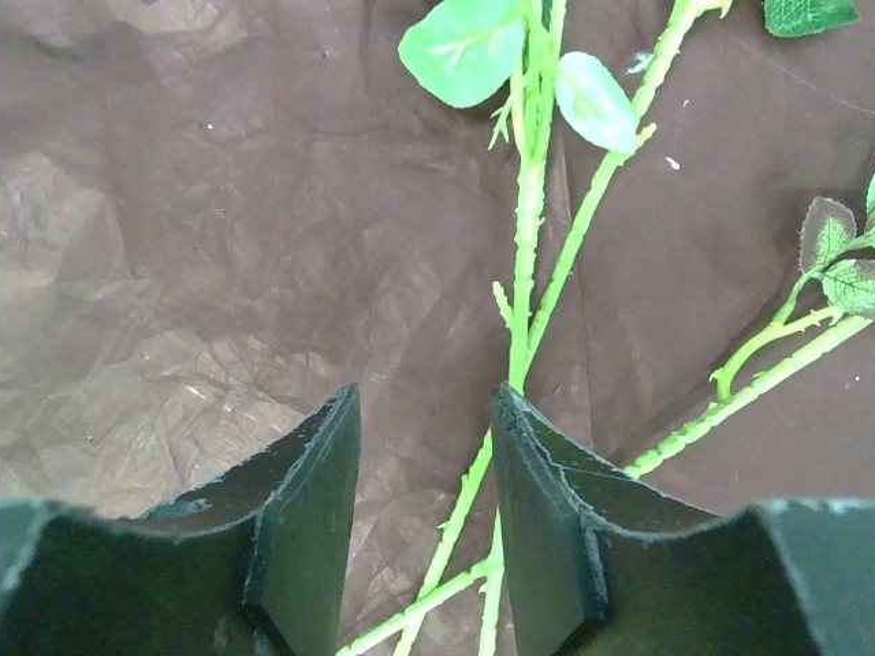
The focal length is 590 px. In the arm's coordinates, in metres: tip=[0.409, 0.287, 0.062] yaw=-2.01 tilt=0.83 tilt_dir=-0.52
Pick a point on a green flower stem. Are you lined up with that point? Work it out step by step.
Green flower stem: at (853, 324)
Spot straight below the gripper: (413, 372)
Error right in the image ≈ 0.143 m
Error up in the image ≈ 0.016 m
Image right, in the arm's axes = (cos(yaw), sin(yaw)) = (cos(-2.01), sin(-2.01)) = (-0.425, -0.905)
Image up, in the arm's axes = (-sin(yaw), cos(yaw)) = (0.905, -0.425)
Move = error right × image right + error up × image up = 0.143 × (-0.425, -0.905) + 0.016 × (0.905, -0.425) = (-0.046, -0.136) m
Target = tip + move = (0.409, 0.287) + (-0.046, -0.136) = (0.363, 0.151) m
Length of the move = √((-0.046)² + (-0.136)²) = 0.144 m
Lined up (within 0.02 m)? 0.144 ≥ 0.02, so no
